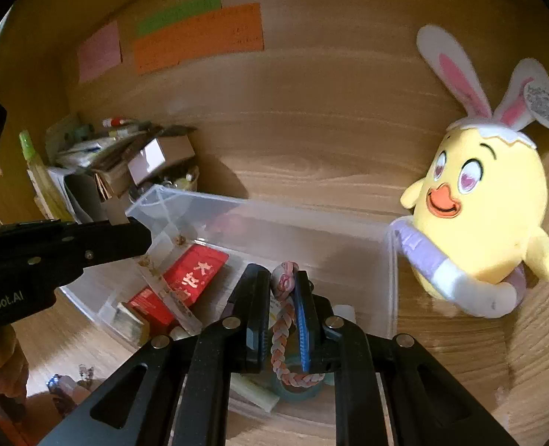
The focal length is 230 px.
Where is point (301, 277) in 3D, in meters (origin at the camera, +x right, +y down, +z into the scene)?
(0.014, 0.027, 0.113)

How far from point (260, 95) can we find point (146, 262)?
22.0 centimetres

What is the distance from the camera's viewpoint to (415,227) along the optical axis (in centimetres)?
17.7

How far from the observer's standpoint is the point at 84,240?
0.268 feet

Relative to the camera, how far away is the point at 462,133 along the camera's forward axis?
0.13 m

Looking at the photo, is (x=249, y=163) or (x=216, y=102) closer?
(x=216, y=102)

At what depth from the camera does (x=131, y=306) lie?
0.571 feet

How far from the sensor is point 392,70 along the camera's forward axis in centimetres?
18.1

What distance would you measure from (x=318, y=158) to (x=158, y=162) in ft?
0.67

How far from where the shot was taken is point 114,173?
0.848ft

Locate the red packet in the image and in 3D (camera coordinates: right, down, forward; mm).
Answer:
[194,273], at (-84, 52, 225)

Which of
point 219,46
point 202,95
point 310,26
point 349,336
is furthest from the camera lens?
point 202,95

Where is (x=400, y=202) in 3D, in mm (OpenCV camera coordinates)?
(172, -28, 278)

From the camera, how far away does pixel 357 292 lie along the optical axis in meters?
0.21

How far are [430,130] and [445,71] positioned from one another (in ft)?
0.26

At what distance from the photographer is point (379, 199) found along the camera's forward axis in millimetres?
287

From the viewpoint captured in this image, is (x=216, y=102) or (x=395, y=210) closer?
(x=216, y=102)

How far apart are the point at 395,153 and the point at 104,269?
0.35m

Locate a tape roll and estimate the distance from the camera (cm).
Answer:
(298, 391), 13.3 cm
